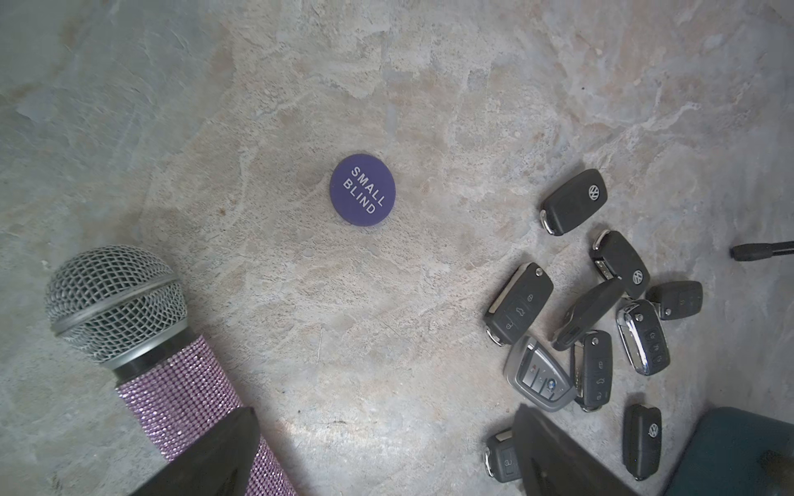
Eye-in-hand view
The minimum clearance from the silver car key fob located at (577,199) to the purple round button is 5 inches.
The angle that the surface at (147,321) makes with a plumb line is 52 degrees.
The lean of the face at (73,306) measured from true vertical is 75 degrees.
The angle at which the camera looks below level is 72 degrees.
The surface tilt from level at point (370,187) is 1 degree.
